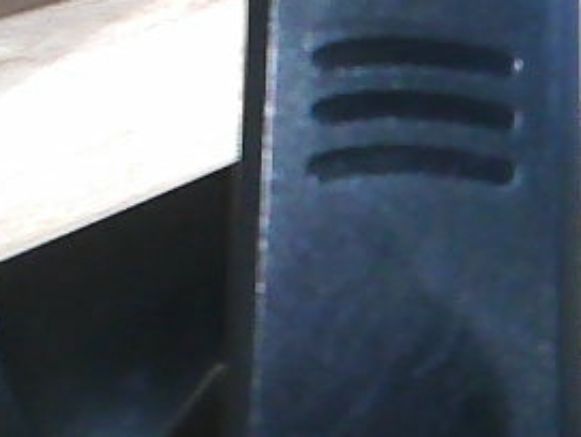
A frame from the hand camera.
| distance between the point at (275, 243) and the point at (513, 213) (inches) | 0.8 |
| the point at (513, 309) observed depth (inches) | 3.5 |
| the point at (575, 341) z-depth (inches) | 3.6 |
